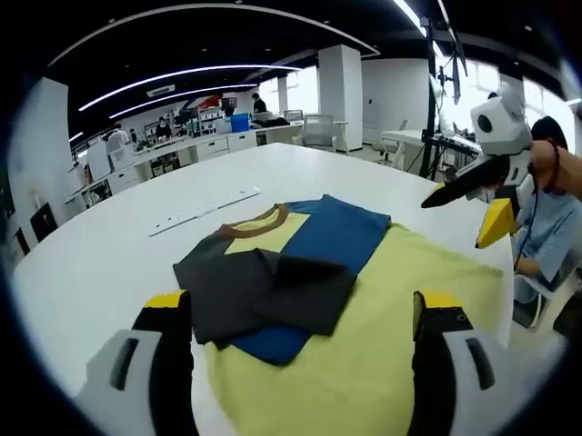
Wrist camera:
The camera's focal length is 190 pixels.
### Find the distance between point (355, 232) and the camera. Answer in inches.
11.7 inches

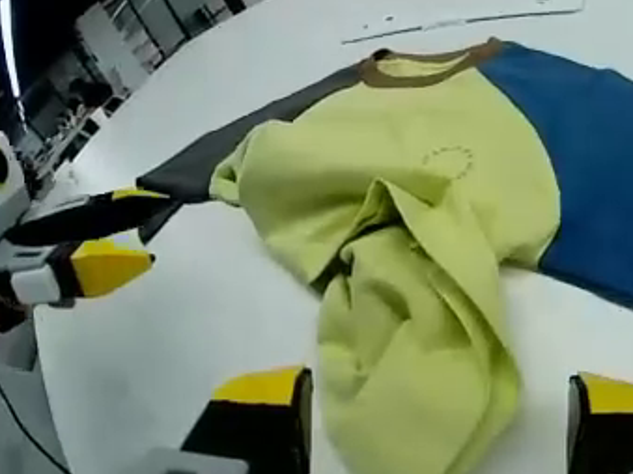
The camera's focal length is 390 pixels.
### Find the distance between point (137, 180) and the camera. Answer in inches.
18.3 inches

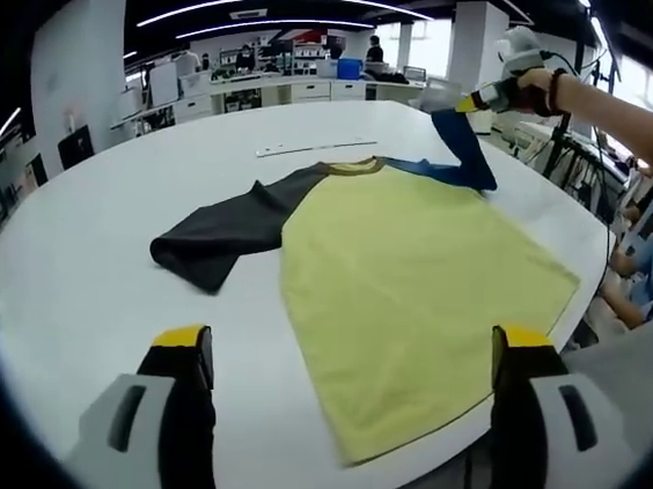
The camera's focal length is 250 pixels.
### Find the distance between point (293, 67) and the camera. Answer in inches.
176.8 inches

